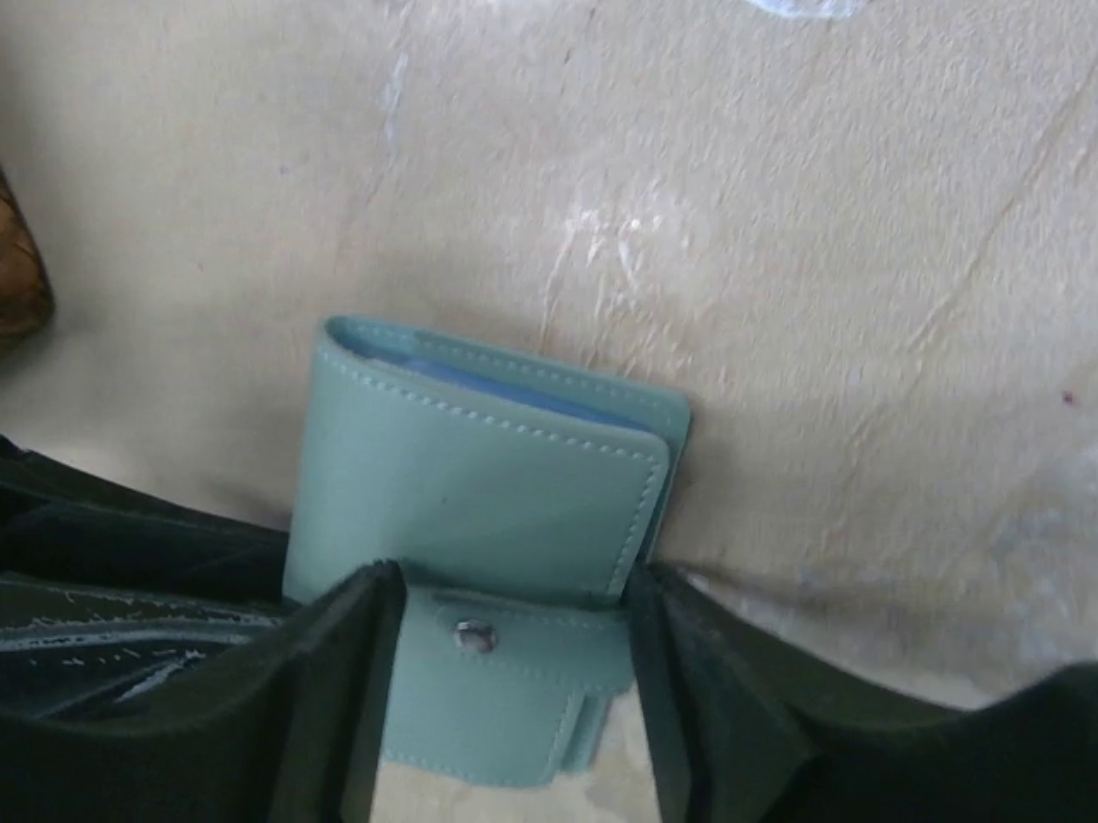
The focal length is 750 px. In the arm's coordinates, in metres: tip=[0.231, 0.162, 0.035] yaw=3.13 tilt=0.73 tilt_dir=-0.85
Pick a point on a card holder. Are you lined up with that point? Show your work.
Card holder: pixel (491, 455)
Going straight down, the gripper lands at: (520, 596)
Offset right in the image: about -0.002 m
Offset up in the image: about 0.031 m
Image right, in the arm's axes = (cos(yaw), sin(yaw)) = (cos(3.13), sin(3.13)) = (-1.000, 0.012)
Image up, in the arm's axes = (-sin(yaw), cos(yaw)) = (-0.012, -1.000)
Move = offset right * image right + offset up * image up = -0.002 * (-1.000, 0.012) + 0.031 * (-0.012, -1.000) = (0.002, -0.031) m
Goal = tip + move = (0.231, 0.162) + (0.002, -0.031) = (0.233, 0.131) m
Distance to move = sqrt(0.002^2 + (-0.031)^2) = 0.031 m
Lined up (within 0.02 m)? 0.031 >= 0.02, so no
